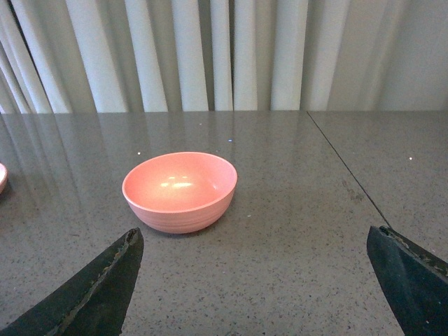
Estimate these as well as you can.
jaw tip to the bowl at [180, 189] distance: 0.298 m
